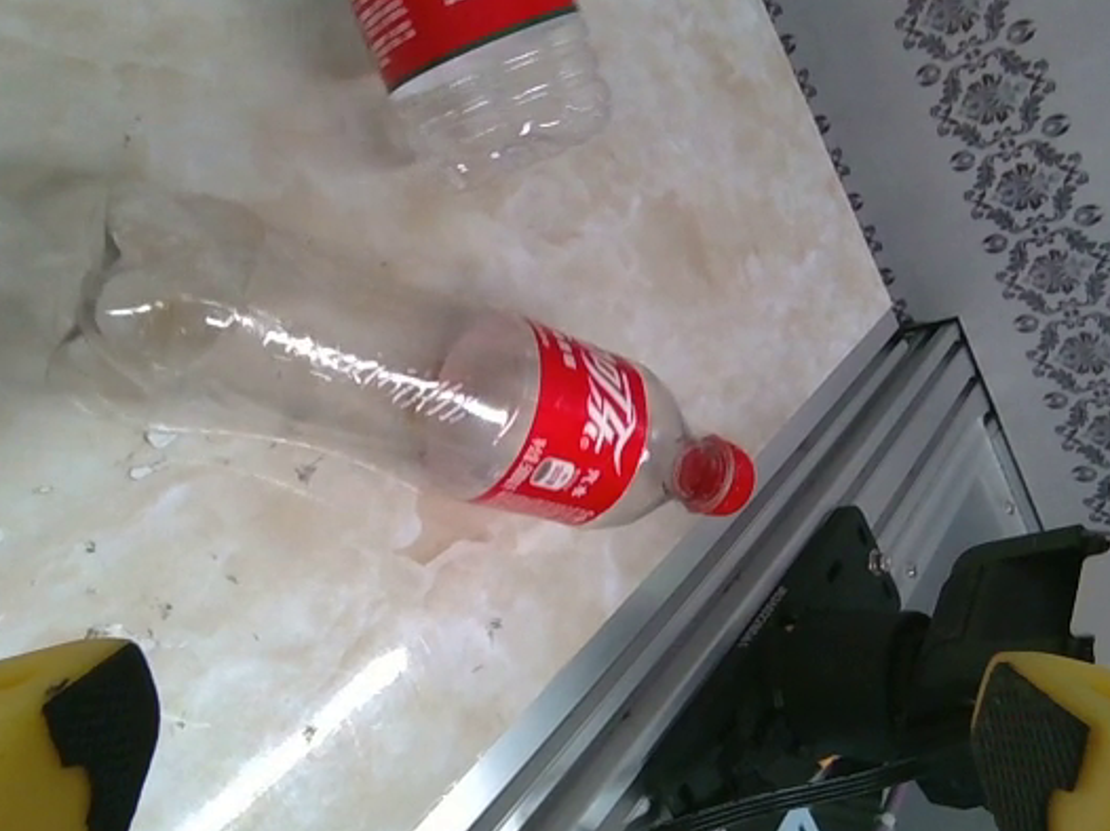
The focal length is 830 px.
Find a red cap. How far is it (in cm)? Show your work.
Position in the image: (714, 473)
Endpoints: (698, 511), (732, 443)
Apparent size = √((732 - 698)² + (511 - 443)²) = 76 px
True size ≈ 3.1 cm
Depth = focal length × true size / apparent size = 830 × 3.1 / 76 = 33.9 cm
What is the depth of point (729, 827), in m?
0.34
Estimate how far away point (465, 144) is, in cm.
23.8
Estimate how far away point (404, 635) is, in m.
0.27
